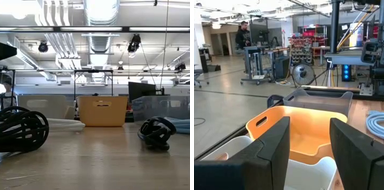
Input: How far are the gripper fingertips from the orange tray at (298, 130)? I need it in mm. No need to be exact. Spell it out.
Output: three hundred fifty-five millimetres
